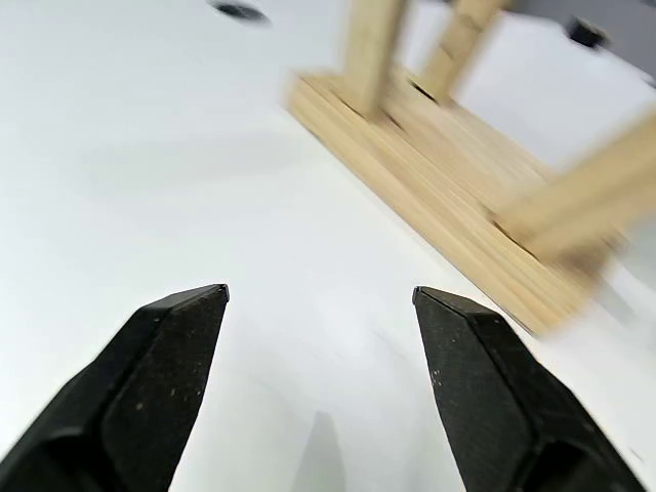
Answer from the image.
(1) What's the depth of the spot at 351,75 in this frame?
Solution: 0.208 meters.
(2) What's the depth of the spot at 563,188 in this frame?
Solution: 0.160 meters.
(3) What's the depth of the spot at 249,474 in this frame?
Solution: 0.101 meters.
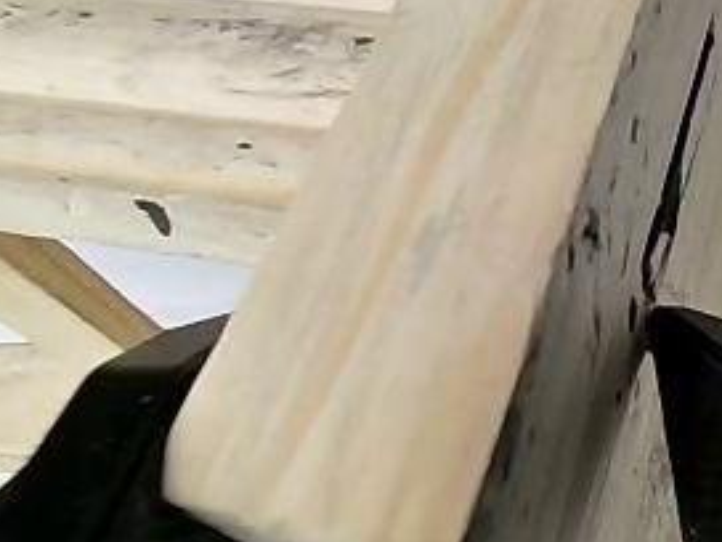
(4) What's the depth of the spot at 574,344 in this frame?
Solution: 0.072 meters.
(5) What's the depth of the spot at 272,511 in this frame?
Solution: 0.063 meters.
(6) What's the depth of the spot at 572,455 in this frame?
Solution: 0.074 meters.
